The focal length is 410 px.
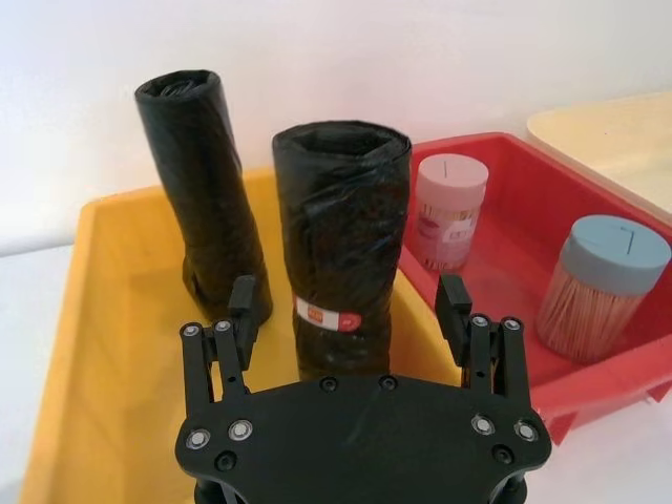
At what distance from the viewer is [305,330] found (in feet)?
0.607

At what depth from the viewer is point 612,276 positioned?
0.226 meters

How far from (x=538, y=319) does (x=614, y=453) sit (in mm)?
91

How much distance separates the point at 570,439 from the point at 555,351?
0.195 feet

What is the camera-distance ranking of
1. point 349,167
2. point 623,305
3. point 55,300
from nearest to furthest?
point 349,167 < point 623,305 < point 55,300

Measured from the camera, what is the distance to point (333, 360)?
18.7cm

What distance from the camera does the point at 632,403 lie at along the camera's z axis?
254mm

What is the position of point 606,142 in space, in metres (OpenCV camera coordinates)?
(0.301, -0.123, 0.454)

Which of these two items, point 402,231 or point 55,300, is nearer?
point 402,231

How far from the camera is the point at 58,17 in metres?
0.256

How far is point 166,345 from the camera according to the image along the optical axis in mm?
285

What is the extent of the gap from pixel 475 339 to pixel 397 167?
6.7cm

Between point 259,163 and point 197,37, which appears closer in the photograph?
point 197,37

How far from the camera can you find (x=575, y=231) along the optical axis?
24.5 cm

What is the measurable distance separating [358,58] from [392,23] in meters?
0.040

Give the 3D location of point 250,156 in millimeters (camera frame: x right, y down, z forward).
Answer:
(-72, -82, 355)

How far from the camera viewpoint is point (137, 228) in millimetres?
324

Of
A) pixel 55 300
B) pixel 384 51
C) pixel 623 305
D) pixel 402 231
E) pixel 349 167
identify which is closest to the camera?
pixel 349 167

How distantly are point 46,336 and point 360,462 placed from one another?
0.290 meters

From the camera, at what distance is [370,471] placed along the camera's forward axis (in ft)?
0.311

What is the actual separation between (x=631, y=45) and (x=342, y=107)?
0.365 meters

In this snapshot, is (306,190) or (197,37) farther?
(197,37)

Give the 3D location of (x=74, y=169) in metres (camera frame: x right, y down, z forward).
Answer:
(-0.199, -0.064, 0.314)
